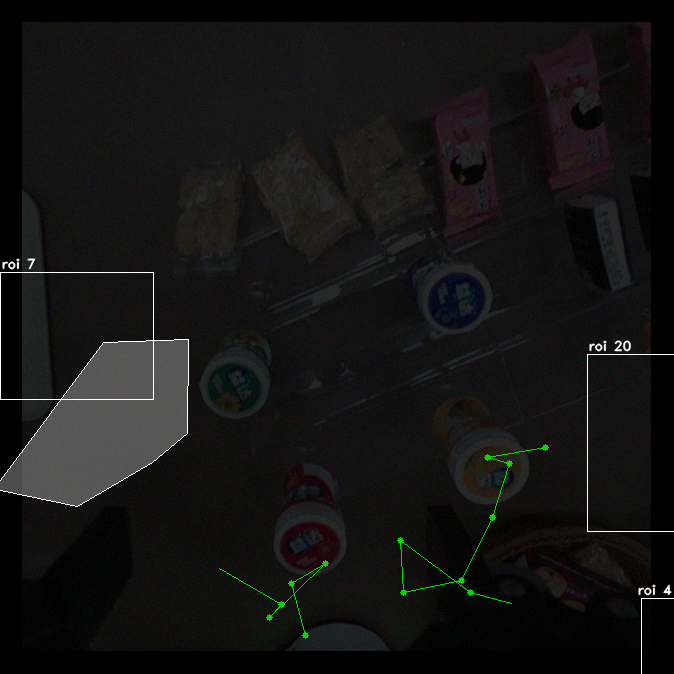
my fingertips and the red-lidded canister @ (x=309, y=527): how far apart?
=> 23.8 cm.
